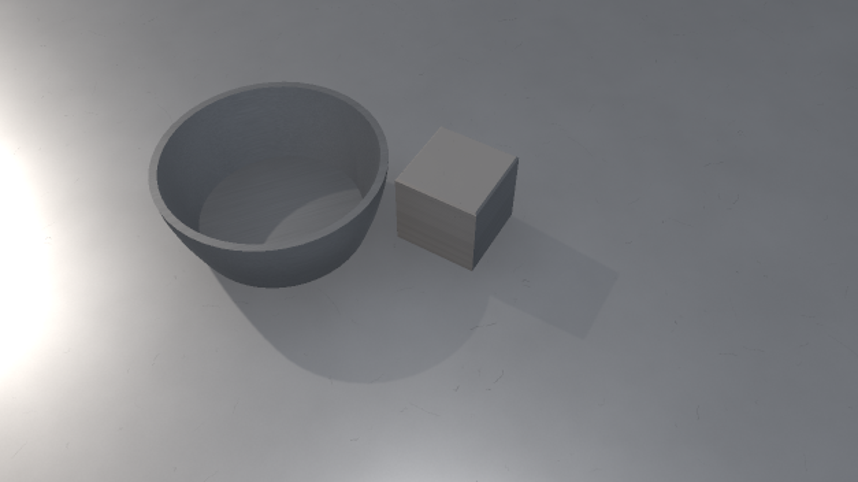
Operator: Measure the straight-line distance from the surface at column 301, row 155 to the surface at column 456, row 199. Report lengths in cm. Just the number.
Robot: 11.3
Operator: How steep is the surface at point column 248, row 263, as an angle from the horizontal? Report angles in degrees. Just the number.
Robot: 79
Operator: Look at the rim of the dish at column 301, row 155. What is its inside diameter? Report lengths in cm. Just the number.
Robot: 10.4
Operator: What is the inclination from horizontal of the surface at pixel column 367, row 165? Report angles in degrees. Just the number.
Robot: 74
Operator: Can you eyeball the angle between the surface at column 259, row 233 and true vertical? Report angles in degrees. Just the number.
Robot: 90
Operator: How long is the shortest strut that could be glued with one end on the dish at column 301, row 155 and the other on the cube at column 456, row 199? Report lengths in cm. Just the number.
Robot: 0.5
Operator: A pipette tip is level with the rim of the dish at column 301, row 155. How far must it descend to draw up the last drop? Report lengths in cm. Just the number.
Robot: 4.0
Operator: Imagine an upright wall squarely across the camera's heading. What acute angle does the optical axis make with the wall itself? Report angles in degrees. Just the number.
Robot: 39
